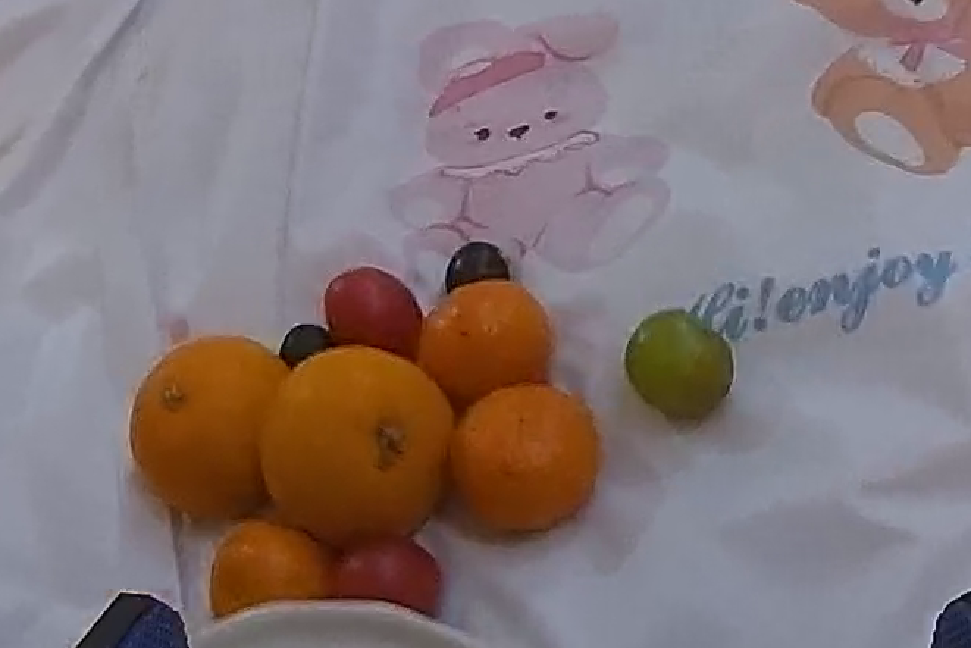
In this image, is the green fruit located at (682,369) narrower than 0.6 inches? no
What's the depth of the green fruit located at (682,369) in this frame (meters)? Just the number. 0.264
